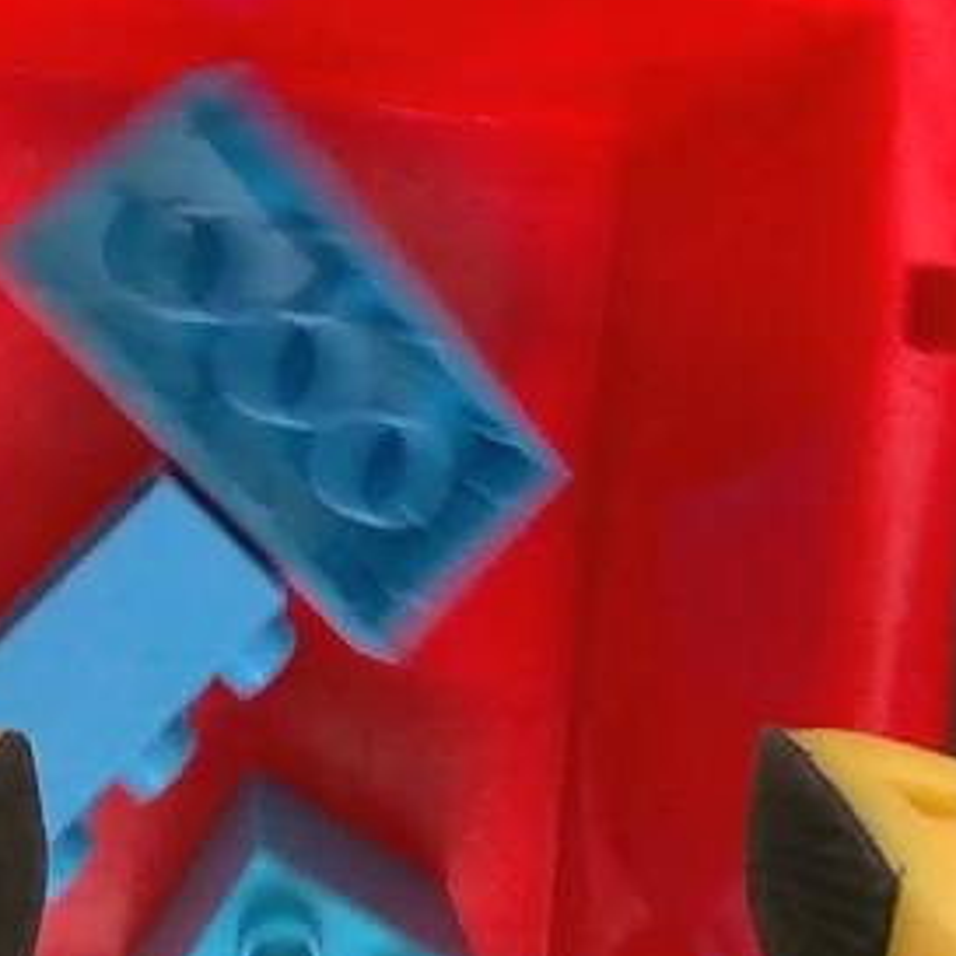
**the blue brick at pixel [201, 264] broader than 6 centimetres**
no

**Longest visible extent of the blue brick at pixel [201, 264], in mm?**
62 millimetres

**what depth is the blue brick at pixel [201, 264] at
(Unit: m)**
0.151 metres

